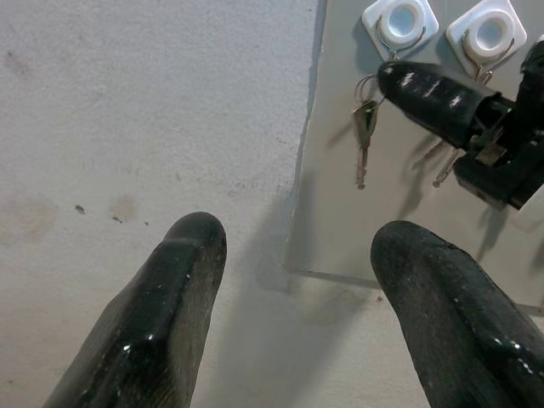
- Give me the depth of the point at (243, 29). [cm]
- 25.6 centimeters.
- Would you say the point at (209, 178) sits under 10 centimeters away from the camera?
- No
- Does the point at (195, 189) fall at a range of less than 50 centimeters from the camera?
- Yes
